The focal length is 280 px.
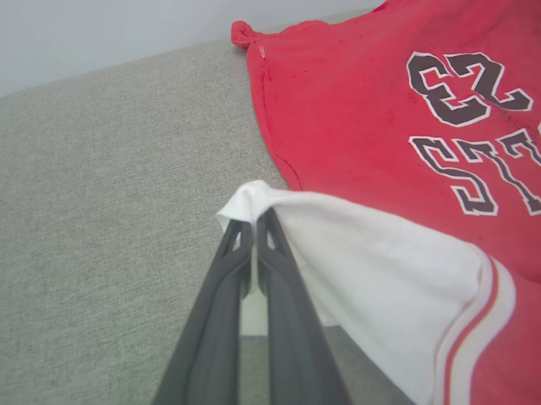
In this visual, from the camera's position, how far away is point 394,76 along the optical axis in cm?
23.7

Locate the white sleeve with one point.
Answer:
(369,265)

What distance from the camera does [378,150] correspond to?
0.195 metres

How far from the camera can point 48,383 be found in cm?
13.2

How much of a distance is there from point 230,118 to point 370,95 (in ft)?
0.387

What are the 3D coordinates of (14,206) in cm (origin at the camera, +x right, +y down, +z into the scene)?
(-18.7, 0.3, 19.4)

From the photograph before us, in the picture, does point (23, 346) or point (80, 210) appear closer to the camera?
point (23, 346)

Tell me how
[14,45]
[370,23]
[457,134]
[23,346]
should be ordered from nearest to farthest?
[23,346] < [457,134] < [370,23] < [14,45]

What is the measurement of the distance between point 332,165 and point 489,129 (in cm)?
12.5

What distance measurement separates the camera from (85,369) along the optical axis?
0.135 meters

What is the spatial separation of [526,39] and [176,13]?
0.479 meters

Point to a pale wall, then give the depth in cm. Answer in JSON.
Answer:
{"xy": [48, 34], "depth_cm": 40.9}

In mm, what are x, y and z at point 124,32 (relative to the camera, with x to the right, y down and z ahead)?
(-243, -284, 439)

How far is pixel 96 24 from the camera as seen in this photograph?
41.9 centimetres

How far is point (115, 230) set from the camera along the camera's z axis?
0.575 ft

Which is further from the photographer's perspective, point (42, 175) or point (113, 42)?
point (113, 42)

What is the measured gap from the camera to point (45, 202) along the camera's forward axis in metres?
0.193

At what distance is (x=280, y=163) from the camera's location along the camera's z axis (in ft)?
0.633

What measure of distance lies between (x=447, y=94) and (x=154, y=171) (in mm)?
242
